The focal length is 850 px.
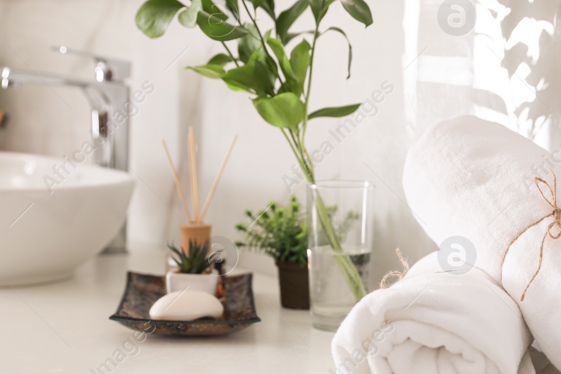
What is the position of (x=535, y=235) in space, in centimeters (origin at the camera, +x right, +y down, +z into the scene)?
(23, 4, 75)

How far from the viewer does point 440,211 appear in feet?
2.70

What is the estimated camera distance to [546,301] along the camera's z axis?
0.72 m

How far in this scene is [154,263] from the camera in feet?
4.53

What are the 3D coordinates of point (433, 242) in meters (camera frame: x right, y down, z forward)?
(0.19, 0.07, 1.07)

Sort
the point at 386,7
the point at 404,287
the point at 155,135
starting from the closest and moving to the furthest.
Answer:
the point at 404,287 → the point at 386,7 → the point at 155,135

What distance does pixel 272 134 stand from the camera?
4.28 ft

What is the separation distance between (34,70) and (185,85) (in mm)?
534

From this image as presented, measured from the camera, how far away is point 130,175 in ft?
4.65

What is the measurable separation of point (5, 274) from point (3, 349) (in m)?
0.26

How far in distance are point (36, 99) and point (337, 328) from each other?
1.07 meters

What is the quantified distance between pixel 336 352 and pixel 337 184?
34 centimetres

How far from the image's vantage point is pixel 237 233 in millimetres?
1378

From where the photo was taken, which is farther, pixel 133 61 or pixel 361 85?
pixel 133 61

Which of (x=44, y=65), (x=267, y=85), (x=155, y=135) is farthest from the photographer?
(x=44, y=65)

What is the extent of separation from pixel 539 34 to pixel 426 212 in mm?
253

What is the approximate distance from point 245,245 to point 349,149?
0.20 meters

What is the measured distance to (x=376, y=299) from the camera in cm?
70

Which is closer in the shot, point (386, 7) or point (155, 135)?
point (386, 7)

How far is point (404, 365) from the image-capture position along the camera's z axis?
695 mm

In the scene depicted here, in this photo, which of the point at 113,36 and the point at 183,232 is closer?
the point at 183,232

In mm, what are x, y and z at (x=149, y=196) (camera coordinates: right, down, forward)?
(-234, 17, 1554)

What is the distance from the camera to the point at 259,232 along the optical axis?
50.5 inches
